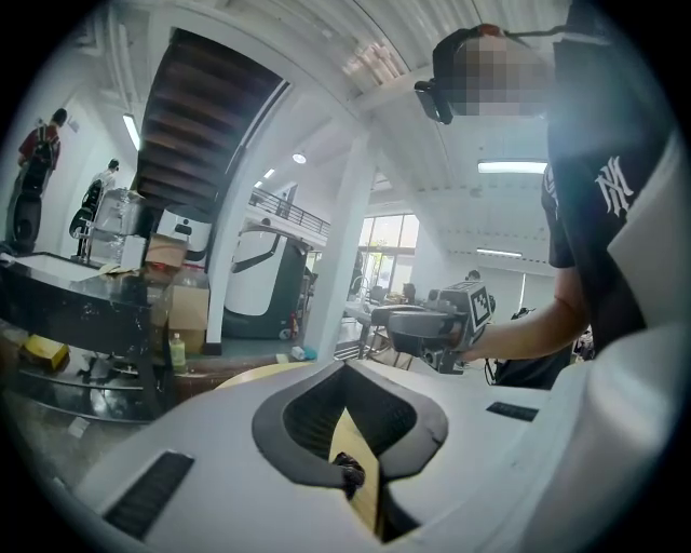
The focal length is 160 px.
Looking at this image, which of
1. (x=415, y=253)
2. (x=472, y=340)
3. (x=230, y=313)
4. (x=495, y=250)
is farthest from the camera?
(x=415, y=253)

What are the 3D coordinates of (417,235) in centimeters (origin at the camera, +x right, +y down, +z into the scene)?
(261.4, -155.6, 575.7)

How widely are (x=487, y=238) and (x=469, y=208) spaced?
1.54 meters

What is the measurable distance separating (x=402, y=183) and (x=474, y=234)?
9.415 feet

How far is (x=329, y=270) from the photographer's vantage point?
1443mm

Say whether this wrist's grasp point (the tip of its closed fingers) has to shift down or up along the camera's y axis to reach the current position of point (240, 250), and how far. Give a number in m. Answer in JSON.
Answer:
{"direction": "up", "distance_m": 0.296}

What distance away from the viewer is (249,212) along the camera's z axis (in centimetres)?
542.6

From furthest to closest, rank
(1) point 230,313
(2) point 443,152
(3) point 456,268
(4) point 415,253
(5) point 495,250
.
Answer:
(4) point 415,253
(3) point 456,268
(5) point 495,250
(2) point 443,152
(1) point 230,313

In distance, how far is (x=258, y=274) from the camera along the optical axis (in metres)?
1.32

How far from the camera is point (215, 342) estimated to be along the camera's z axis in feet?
3.00

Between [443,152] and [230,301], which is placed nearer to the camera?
[230,301]

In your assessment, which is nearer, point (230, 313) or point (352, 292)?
point (230, 313)

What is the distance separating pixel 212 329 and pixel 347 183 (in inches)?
67.54

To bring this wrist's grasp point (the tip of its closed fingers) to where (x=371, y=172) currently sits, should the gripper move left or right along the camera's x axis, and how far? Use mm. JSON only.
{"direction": "right", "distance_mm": 251}

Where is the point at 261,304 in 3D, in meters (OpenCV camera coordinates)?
(-0.769, 0.240, 1.355)

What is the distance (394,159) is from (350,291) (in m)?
1.90

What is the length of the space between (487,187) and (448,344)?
10.109ft

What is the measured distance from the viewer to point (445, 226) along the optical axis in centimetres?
368.3

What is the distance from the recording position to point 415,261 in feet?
18.68

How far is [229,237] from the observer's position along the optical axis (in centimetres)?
91.7

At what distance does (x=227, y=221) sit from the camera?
89.0cm

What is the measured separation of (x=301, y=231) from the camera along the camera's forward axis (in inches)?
274.16

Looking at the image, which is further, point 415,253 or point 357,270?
point 415,253

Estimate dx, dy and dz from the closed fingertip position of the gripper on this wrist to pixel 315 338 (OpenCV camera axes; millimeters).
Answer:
(-300, 509, 1317)

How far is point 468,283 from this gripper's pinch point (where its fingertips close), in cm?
25.2

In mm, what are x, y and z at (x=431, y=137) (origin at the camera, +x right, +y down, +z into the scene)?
(1013, -1695, 1487)

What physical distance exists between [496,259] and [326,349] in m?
6.00
